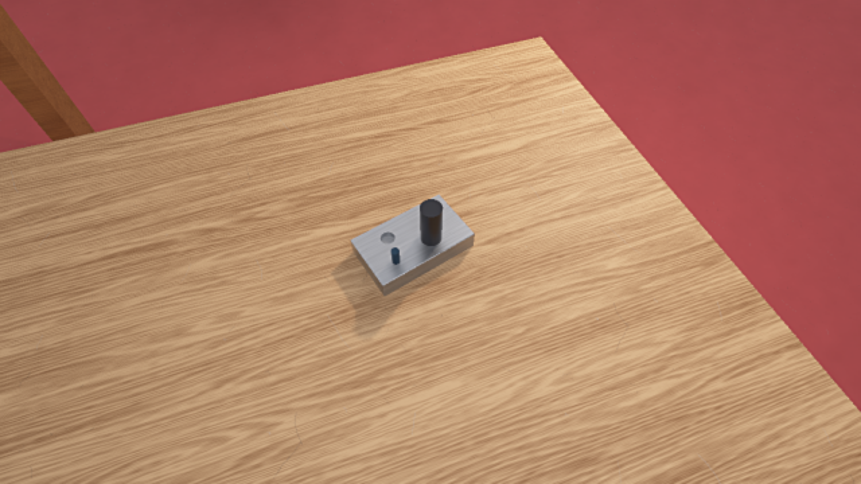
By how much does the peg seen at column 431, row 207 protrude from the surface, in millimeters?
37 mm
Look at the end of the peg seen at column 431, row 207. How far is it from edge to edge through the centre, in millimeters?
18 mm
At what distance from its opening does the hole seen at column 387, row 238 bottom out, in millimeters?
5 mm
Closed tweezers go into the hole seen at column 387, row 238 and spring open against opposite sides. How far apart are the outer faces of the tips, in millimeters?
12 mm
